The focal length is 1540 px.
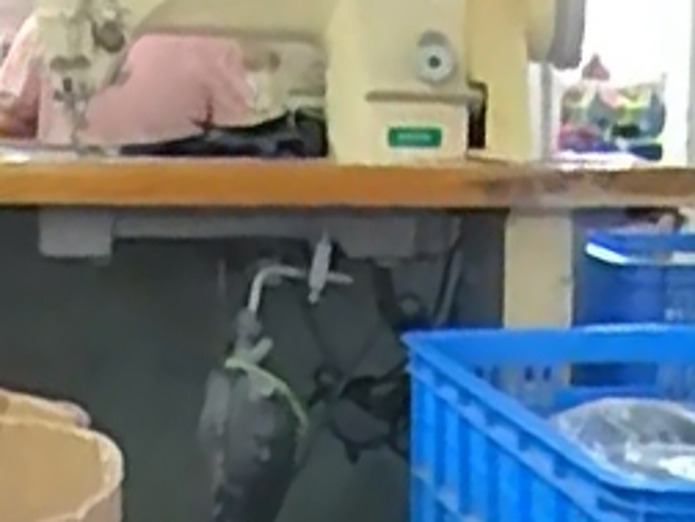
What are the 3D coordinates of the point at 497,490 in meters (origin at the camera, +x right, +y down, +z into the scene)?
(0.108, 0.165, 1.118)

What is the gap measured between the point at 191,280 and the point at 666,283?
2.012ft

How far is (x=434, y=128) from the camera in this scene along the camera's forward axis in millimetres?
1497

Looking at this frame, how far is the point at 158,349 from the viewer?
1745 millimetres

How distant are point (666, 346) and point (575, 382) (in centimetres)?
9.3

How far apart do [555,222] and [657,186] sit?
9.9cm

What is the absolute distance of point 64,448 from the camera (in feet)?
3.14

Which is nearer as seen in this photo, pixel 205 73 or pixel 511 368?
pixel 511 368

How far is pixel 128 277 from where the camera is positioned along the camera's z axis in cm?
174.3

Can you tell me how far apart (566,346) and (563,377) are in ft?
0.19

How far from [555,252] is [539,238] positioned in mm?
21

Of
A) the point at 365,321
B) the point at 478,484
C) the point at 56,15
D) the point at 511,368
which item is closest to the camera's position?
the point at 478,484

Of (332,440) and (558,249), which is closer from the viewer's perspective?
(558,249)

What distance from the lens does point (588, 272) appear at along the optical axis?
6.745 feet

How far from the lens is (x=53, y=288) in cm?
175.3

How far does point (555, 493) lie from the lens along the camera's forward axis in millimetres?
985

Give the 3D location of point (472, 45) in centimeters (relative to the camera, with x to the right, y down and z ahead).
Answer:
(12.5, -21.4, 152.1)

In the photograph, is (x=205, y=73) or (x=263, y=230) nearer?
(x=263, y=230)

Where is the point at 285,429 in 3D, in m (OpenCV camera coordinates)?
(-0.059, 0.160, 1.470)

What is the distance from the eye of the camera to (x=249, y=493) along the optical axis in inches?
56.94

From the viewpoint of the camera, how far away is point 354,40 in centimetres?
148.7

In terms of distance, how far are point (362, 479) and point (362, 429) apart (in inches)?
2.32

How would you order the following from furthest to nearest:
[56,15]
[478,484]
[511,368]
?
[56,15], [511,368], [478,484]
